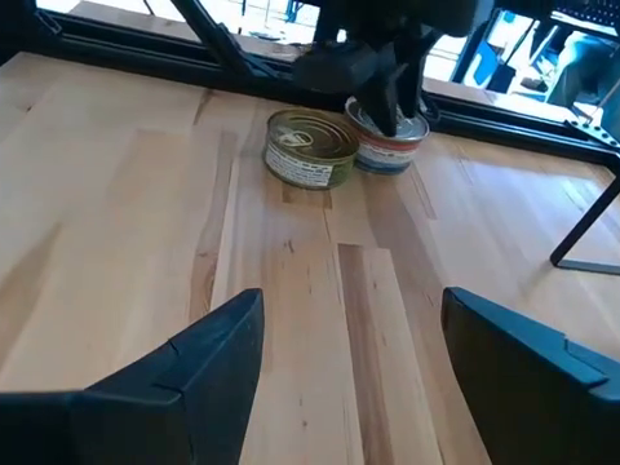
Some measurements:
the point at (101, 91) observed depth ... 413 millimeters.
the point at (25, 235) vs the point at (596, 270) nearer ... The point at (25, 235).
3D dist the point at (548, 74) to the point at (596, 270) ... 2755 millimeters.
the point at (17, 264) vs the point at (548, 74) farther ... The point at (548, 74).
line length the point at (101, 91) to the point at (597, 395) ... 461 millimeters.
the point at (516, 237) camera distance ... 389 millimeters.
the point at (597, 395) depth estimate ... 56 millimeters.
